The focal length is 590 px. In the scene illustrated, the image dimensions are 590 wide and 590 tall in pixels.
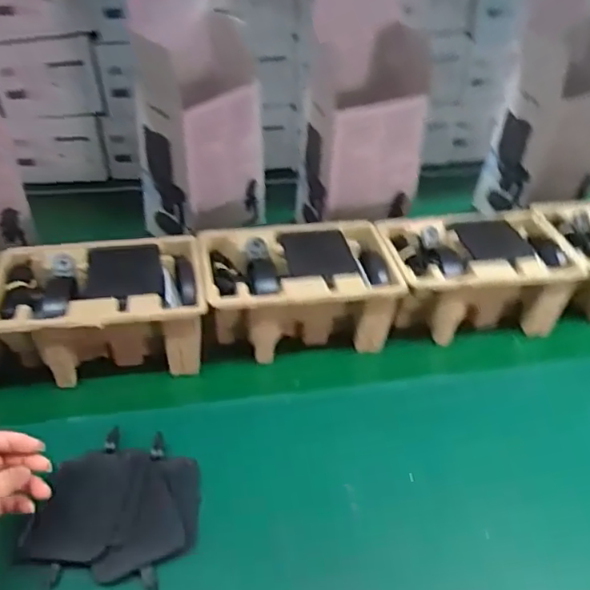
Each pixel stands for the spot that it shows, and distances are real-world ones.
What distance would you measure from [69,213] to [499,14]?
2.544ft

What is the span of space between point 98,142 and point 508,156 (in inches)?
26.08

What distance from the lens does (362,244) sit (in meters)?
0.73

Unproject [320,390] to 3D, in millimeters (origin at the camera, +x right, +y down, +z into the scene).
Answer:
(29, 108, 670)

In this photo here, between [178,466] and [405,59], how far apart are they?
586 millimetres

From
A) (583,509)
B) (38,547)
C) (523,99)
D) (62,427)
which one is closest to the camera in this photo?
(38,547)

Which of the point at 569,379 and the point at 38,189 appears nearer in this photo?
the point at 569,379

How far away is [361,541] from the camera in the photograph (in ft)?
2.47

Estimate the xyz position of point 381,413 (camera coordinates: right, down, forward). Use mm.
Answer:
(103, 141, 704)

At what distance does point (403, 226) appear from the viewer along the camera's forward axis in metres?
0.76

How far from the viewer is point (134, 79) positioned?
0.92m

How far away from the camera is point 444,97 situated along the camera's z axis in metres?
1.04

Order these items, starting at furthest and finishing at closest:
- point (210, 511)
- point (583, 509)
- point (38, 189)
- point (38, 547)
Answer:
point (38, 189) > point (210, 511) > point (583, 509) > point (38, 547)

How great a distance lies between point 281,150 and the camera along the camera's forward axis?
1.04 meters

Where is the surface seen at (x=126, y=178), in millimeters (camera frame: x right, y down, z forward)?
(-295, -204, 1034)

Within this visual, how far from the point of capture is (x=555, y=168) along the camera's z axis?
2.879 ft

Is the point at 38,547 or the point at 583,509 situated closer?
the point at 38,547

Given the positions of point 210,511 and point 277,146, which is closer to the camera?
point 210,511

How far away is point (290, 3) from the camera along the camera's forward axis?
91.4cm

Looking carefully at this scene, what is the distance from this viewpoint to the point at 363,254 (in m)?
0.72

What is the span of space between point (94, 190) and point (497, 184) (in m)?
0.67

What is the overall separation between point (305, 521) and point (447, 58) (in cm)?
76.8

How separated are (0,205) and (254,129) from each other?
35.1 cm
